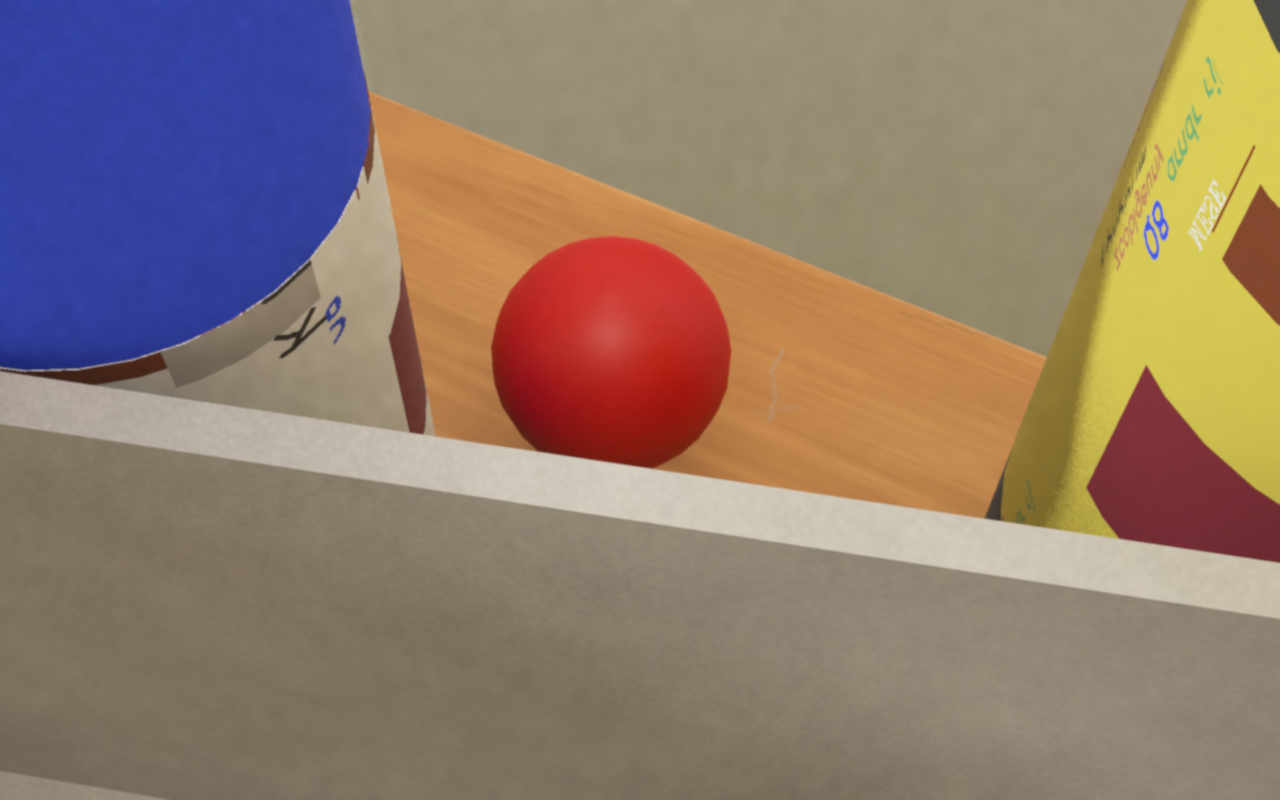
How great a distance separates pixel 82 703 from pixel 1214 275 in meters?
0.153

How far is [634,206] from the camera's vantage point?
322 mm

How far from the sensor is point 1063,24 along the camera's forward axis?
599 millimetres

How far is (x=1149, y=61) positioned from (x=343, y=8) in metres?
0.484

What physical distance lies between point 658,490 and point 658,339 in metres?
0.110

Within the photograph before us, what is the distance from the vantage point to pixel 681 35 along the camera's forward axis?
2.286 feet

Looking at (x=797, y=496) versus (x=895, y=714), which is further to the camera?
(x=895, y=714)

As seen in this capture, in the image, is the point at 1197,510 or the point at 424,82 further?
the point at 424,82

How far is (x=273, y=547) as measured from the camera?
0.171 metres

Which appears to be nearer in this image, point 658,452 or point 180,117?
point 180,117

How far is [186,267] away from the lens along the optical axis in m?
0.160

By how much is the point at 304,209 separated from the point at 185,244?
15 mm

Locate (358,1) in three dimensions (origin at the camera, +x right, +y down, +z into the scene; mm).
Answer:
(-130, -184, 780)

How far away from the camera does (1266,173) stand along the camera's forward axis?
0.149 m

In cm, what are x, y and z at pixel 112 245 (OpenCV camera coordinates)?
(-4.8, -1.4, 15.2)

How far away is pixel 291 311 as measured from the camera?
0.176 m

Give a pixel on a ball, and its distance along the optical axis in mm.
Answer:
(611, 353), 260 mm

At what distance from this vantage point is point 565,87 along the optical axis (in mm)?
760
